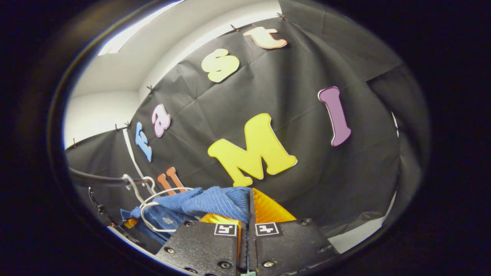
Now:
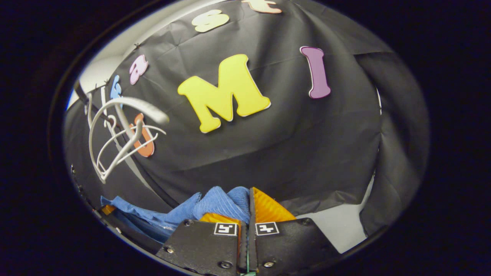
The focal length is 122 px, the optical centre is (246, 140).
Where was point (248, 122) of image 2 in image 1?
[278, 178]
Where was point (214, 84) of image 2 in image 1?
[242, 148]
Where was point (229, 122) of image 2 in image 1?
[260, 180]
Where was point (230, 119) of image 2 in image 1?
[261, 177]
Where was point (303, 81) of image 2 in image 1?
[324, 131]
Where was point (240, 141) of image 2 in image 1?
[273, 193]
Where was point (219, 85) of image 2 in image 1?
[248, 149]
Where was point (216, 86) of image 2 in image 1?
[245, 149]
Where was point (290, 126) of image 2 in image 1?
[317, 175]
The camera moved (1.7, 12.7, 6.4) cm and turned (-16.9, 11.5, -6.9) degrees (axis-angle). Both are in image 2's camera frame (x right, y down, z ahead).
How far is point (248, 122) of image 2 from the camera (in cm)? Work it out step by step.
Match in image 1: (278, 178)
Lens distortion: too large to triangulate
Depth: about 50.0 cm
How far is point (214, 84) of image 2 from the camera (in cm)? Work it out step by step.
Match in image 1: (242, 148)
Lens distortion: too large to triangulate
Depth: about 44.2 cm
